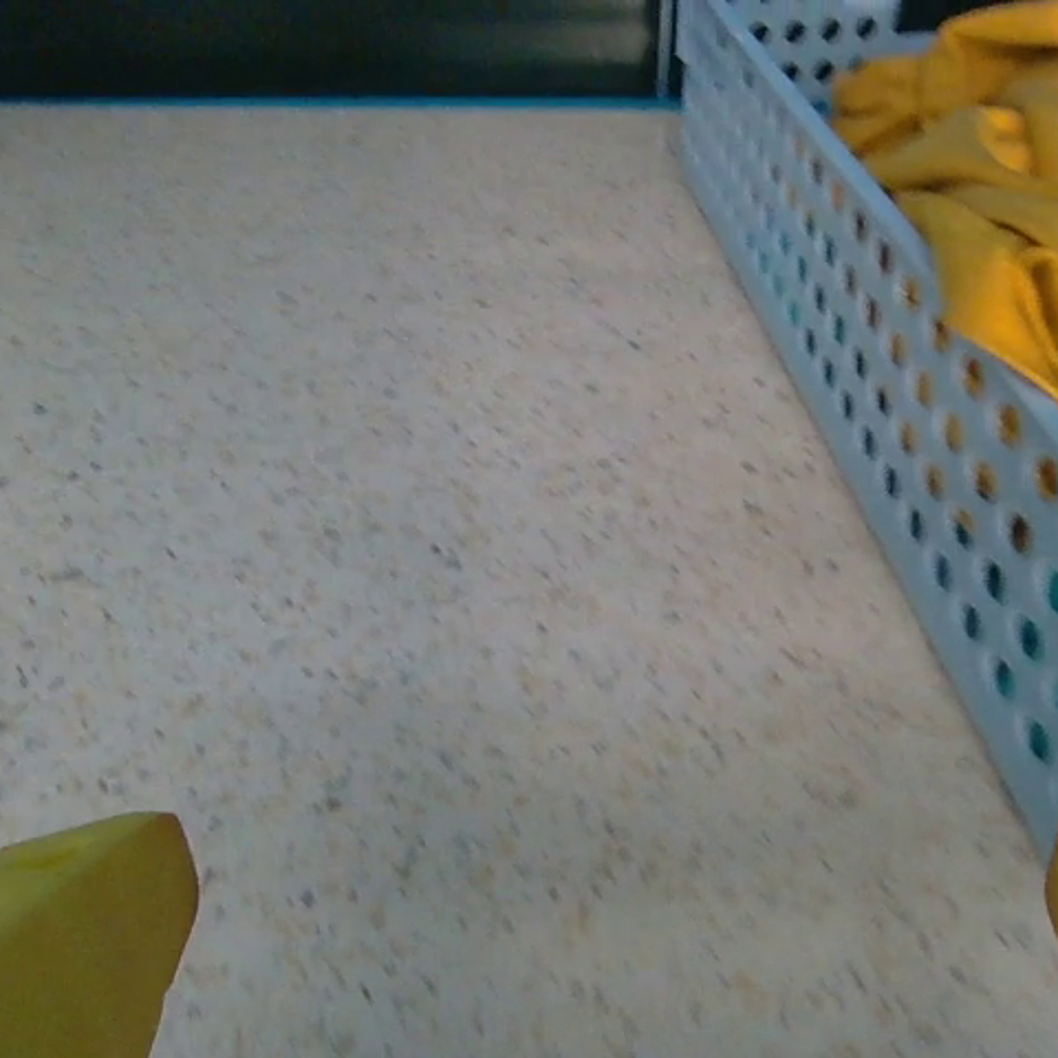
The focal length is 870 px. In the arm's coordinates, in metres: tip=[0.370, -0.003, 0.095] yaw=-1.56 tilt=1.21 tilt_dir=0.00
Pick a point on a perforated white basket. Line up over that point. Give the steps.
Perforated white basket: pixel (933, 472)
Where the gripper would land: (607, 1048)
Offset right in the image ≈ 0.075 m
Offset up in the image ≈ 0.108 m
Image right, in the arm's axes = (cos(yaw), sin(yaw)) = (cos(-1.56), sin(-1.56)) = (0.011, -1.000)
Image up, in the arm's axes = (-sin(yaw), cos(yaw)) = (1.000, 0.011)
Move = offset right × image right + offset up × image up = 0.075 × (0.011, -1.000) + 0.108 × (1.000, 0.011) = (0.109, -0.074) m
Goal = tip + move = (0.370, -0.003) + (0.109, -0.074) = (0.479, -0.077) m
Distance to move = √(0.109² + (-0.074)²) = 0.132 m
Lined up before moving (within 0.02 m)? 0.132 ≥ 0.02, so no
